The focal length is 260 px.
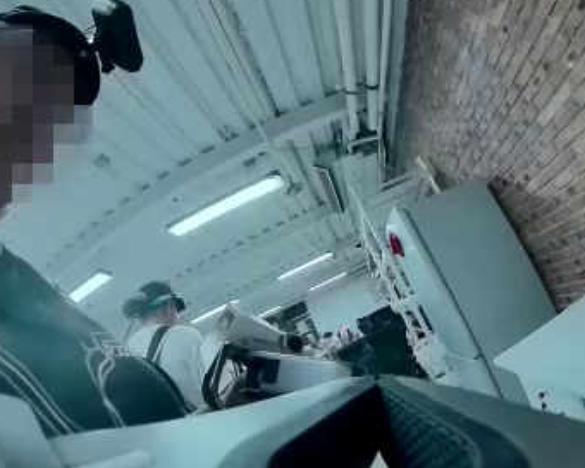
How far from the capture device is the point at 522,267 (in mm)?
966

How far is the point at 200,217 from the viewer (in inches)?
98.89

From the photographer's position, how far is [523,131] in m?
0.795

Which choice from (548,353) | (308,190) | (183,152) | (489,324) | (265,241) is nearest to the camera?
(548,353)

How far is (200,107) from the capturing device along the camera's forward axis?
203.3cm

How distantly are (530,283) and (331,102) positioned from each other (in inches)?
84.20

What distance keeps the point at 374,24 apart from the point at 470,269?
1510mm

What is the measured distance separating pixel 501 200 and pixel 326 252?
304.4cm

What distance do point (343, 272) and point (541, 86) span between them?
11.618 feet

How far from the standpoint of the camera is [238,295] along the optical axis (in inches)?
169.87

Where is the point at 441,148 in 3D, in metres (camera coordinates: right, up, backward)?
(1.031, 0.638, -1.613)

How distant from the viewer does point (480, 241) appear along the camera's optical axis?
107.1cm

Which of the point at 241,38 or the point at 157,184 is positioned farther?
the point at 157,184

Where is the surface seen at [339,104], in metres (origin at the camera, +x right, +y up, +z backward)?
(0.375, 1.179, -2.214)

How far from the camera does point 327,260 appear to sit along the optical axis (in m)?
4.071

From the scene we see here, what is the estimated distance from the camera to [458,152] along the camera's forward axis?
1.407 m

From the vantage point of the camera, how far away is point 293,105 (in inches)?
90.11

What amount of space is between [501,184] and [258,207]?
2.987 m

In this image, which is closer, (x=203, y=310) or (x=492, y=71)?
(x=492, y=71)

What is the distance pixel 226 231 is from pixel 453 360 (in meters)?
3.330

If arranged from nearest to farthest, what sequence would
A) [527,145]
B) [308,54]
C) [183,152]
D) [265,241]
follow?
[527,145], [308,54], [183,152], [265,241]

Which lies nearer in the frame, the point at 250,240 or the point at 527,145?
the point at 527,145

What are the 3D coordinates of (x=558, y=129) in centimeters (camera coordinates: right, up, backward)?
(95.4, 42.5, -60.9)
